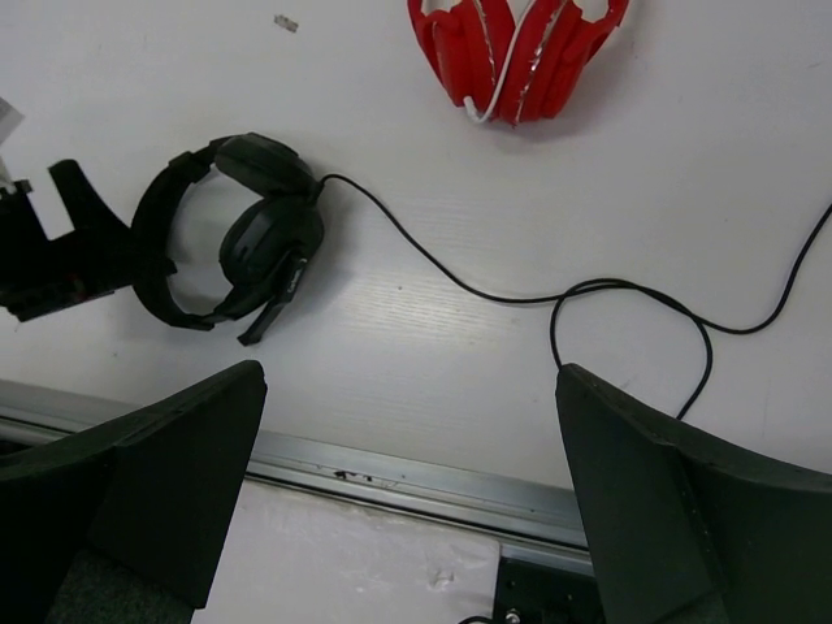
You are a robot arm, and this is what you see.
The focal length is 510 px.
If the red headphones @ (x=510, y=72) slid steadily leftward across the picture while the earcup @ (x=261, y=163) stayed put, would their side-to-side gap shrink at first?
yes
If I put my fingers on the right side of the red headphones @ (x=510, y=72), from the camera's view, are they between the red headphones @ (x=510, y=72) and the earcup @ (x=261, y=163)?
no
